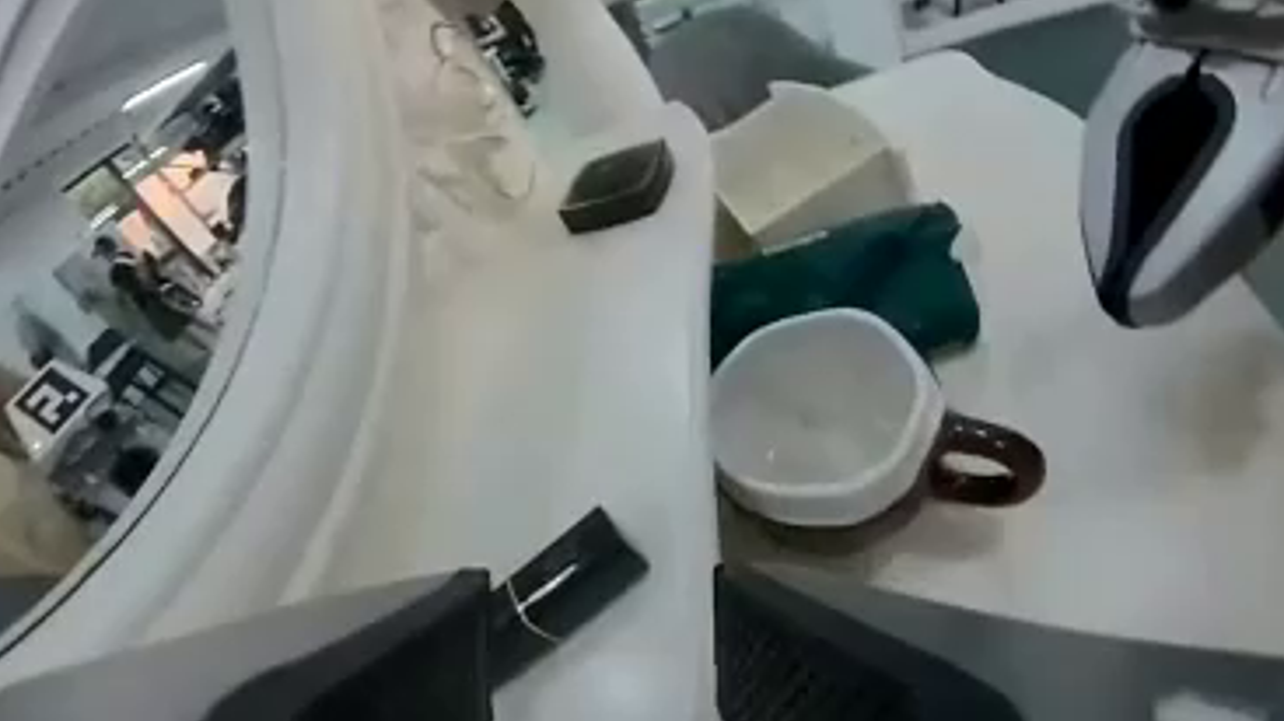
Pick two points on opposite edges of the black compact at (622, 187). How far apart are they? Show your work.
Real size ≈ 7.4 cm
Edges: (560, 208), (673, 170)
Apparent size = √((673 − 560)² + (208 − 170)²) = 119 px
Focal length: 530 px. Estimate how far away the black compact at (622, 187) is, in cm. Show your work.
Depth = focal length × real size ÷ apparent size = 530 × 7.4 ÷ 119 = 33.0 cm
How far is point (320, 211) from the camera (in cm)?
19.3
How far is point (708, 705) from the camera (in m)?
0.117
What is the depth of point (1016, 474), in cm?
15.6
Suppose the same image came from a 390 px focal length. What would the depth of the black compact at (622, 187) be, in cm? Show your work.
Depth = focal length × real size ÷ apparent size = 390 × 7.4 ÷ 119 = 24.3 cm
